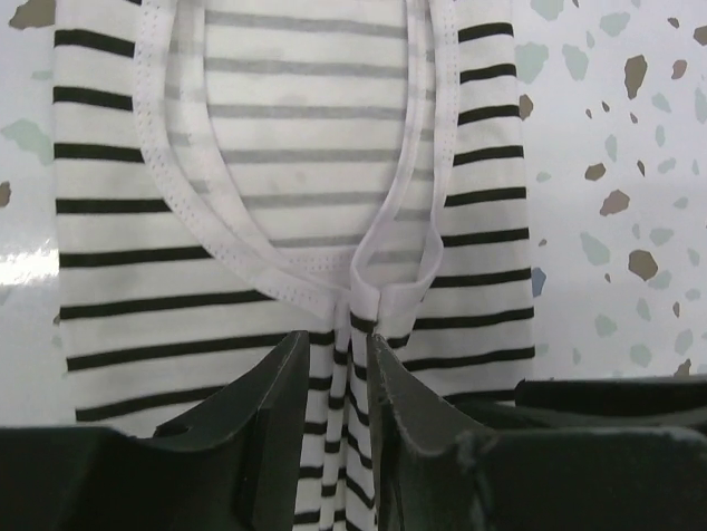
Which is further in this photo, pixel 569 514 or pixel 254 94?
pixel 254 94

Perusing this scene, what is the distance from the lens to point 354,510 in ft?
0.60

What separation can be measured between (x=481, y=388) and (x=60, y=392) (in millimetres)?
173

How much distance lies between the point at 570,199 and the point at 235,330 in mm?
175

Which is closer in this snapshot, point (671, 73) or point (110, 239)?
point (110, 239)

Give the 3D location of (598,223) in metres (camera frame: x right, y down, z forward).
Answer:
(0.128, -0.022, 0.224)

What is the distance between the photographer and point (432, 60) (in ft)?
0.65

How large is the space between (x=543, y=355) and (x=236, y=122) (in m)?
0.18

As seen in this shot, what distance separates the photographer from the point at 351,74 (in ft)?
0.62

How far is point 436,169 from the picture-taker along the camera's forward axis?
0.20 metres

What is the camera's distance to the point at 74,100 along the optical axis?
0.520 feet

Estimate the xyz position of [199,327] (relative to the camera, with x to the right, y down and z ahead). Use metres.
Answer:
(-0.061, 0.024, 0.172)

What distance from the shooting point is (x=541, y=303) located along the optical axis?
215 mm

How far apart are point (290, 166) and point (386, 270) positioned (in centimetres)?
6.0

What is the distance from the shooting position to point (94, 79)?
0.16 m

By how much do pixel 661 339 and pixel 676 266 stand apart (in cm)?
4.2

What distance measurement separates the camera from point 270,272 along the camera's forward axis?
0.581 ft

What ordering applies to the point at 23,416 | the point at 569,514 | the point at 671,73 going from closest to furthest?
the point at 569,514, the point at 23,416, the point at 671,73

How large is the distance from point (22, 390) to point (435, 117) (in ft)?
0.65

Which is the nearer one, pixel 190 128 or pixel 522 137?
pixel 190 128

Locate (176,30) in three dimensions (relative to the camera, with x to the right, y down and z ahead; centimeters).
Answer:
(-6.9, -9.1, 16.9)

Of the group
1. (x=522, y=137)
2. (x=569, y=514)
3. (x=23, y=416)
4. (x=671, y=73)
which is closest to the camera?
(x=569, y=514)

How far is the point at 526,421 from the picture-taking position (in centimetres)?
12.4
